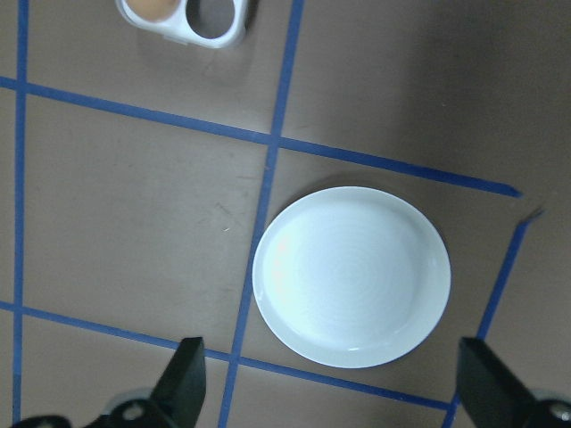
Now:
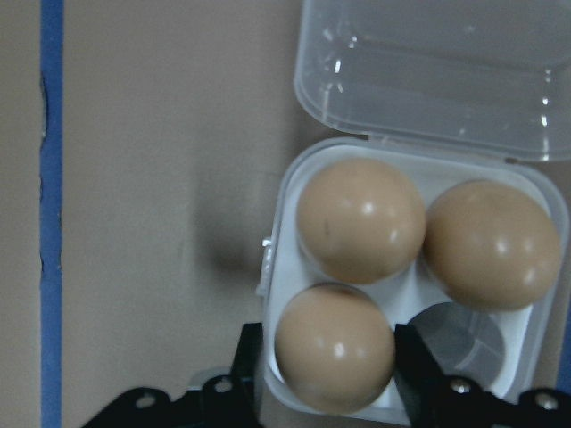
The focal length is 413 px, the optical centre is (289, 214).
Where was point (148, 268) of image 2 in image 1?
out of view
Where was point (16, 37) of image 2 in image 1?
out of view
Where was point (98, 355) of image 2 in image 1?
[50, 19]
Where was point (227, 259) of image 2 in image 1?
out of view
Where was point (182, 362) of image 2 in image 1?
[93, 29]
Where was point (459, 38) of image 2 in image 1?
out of view
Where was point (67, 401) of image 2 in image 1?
[33, 45]
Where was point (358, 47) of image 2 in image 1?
out of view
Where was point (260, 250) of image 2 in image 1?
out of view
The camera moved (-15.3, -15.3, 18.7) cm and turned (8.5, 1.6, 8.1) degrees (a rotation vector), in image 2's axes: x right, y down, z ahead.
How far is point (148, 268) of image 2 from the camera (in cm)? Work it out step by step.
In image 1: out of view, so can't triangulate
Estimated depth: about 19.0 cm
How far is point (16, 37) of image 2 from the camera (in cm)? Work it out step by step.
In image 1: out of view, so can't triangulate
Estimated depth: about 17.8 cm
